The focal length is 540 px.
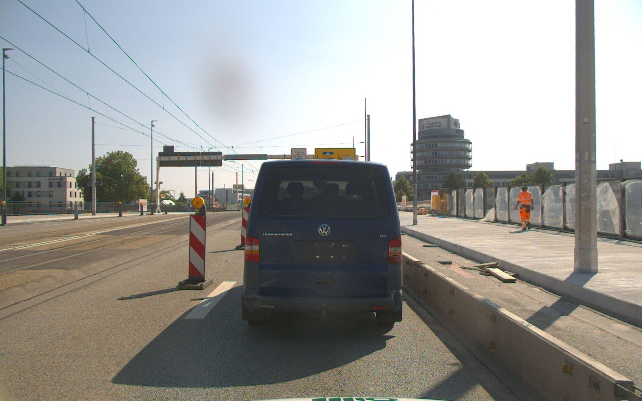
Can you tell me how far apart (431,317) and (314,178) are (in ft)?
8.81

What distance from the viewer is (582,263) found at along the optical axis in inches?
404

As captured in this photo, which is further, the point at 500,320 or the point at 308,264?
the point at 308,264

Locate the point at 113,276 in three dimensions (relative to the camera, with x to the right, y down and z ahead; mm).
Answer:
(-4049, 1433, 10283)

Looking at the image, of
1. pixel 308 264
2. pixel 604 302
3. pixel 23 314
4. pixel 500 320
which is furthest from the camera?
pixel 604 302

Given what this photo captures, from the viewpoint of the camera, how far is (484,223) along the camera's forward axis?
26429mm

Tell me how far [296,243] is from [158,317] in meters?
2.38

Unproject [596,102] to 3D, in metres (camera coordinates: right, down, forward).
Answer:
(5.13, -1.72, 10.28)

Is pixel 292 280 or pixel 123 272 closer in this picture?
pixel 292 280

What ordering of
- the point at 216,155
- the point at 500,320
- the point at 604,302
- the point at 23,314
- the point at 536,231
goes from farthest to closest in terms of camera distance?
the point at 216,155, the point at 536,231, the point at 604,302, the point at 23,314, the point at 500,320

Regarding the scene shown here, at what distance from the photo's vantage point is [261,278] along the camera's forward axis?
19.0 feet

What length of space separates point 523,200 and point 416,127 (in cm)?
810

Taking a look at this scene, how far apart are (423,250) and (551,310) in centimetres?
884

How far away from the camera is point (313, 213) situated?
5.86m

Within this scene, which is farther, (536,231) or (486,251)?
(536,231)

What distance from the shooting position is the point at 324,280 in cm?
571

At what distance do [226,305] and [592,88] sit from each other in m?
7.77

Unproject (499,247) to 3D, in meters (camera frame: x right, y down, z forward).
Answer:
(4.84, 1.34, 15.09)

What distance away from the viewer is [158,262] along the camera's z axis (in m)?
12.5

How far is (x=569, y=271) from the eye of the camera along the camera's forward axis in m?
10.4

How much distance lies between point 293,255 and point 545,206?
64.0 feet

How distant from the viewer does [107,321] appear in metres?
6.64

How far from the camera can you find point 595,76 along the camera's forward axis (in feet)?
33.9
